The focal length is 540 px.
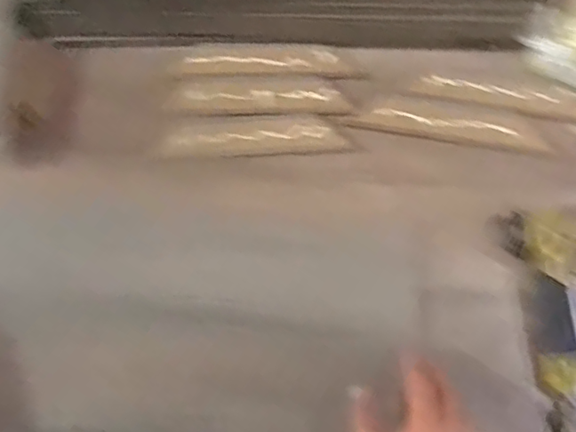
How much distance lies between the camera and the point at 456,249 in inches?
21.35

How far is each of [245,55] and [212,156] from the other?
13.0 cm

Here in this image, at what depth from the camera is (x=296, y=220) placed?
558 millimetres

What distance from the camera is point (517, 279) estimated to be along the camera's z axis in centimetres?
52.9

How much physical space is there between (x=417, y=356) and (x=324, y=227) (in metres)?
0.15

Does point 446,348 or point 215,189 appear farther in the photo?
point 215,189

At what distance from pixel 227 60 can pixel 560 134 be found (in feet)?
1.24

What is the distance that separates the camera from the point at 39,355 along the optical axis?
544mm

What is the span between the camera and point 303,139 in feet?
1.93

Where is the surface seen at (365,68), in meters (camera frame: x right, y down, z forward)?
(0.090, -0.169, 0.607)

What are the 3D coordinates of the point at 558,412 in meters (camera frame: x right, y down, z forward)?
(0.251, 0.181, 0.502)

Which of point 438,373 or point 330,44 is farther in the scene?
point 330,44

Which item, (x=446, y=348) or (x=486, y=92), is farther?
(x=486, y=92)

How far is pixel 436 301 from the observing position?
0.53 metres

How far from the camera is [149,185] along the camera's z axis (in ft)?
1.90

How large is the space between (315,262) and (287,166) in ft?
0.36

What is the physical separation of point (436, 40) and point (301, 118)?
0.17 m

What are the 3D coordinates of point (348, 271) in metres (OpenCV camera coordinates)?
(0.061, 0.054, 0.533)

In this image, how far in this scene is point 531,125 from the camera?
57.8 centimetres

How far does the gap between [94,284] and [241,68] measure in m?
0.28

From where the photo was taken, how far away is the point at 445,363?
1.686ft
